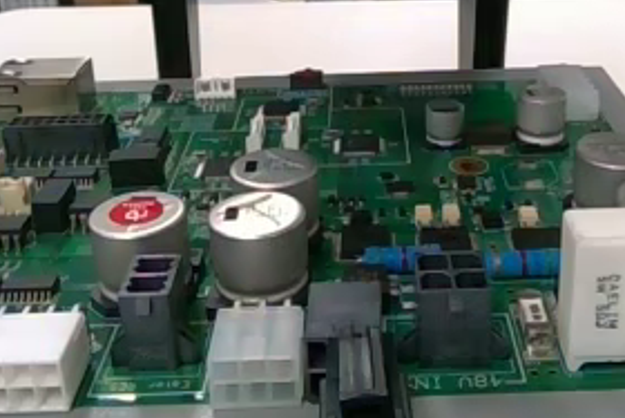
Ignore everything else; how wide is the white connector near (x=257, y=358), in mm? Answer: around 16 mm
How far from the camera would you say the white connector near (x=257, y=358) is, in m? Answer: around 0.138 m
